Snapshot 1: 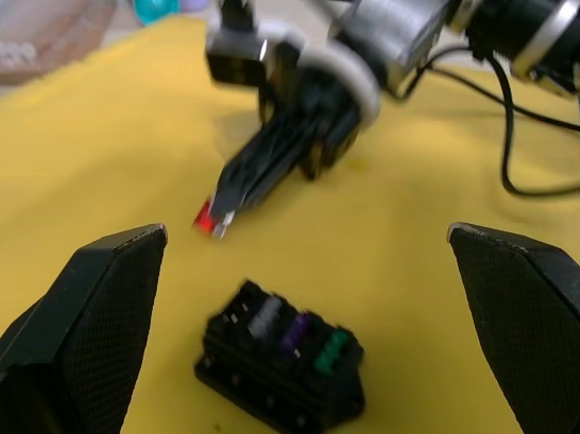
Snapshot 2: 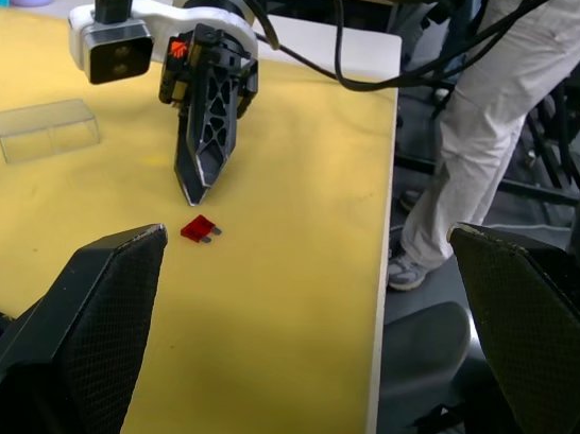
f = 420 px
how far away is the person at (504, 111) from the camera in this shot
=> Around 0.937 m.
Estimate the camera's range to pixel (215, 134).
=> 0.249 m.
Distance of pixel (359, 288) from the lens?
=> Maybe 0.233 m.
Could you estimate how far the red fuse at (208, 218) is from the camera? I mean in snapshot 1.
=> About 0.243 m.
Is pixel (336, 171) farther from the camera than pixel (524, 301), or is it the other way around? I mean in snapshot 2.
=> Pixel (336, 171) is further away.
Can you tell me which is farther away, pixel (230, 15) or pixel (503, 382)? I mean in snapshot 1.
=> Pixel (230, 15) is deeper.
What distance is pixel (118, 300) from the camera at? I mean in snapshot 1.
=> Its depth is about 0.071 m.
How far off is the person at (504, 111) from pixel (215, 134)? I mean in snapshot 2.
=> Estimated: 0.879 m.
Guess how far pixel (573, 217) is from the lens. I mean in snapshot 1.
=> 0.293 m from the camera.
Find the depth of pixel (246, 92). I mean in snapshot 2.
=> Close to 0.280 m.
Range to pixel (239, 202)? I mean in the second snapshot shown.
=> I'd say 0.272 m.
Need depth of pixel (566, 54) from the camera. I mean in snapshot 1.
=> It's about 0.262 m away.
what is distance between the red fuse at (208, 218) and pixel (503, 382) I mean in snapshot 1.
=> Straight line: 0.184 m.
